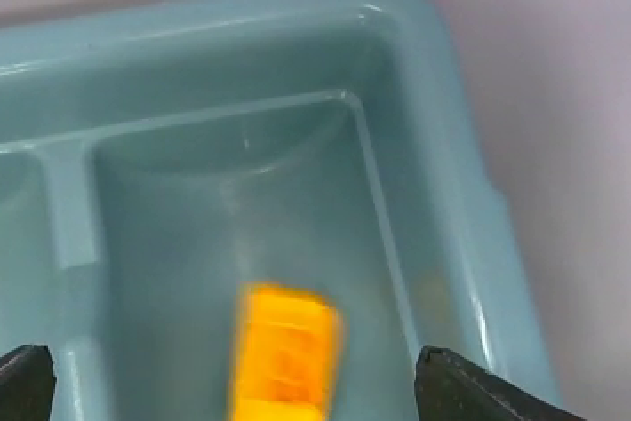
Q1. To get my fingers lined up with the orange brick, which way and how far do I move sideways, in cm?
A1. 2.0 right

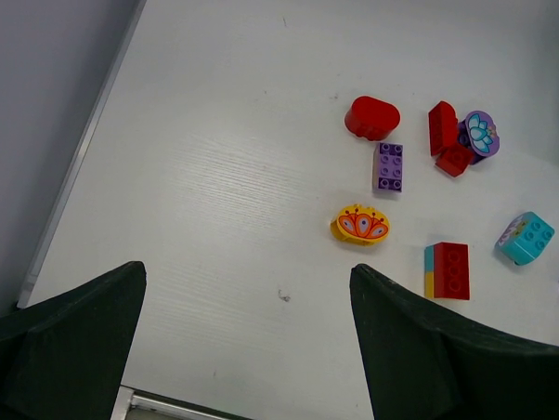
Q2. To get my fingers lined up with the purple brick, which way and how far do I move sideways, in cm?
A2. 16.6 right

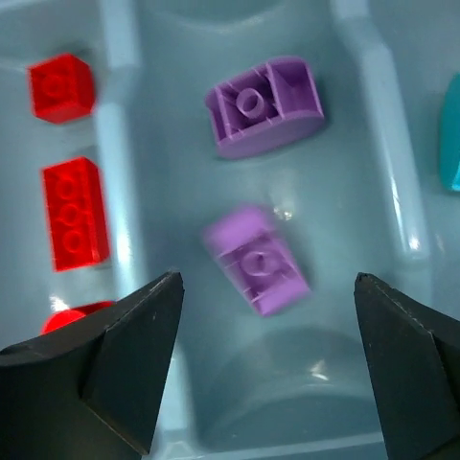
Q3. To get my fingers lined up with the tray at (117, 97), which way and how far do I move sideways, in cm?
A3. 7.0 left

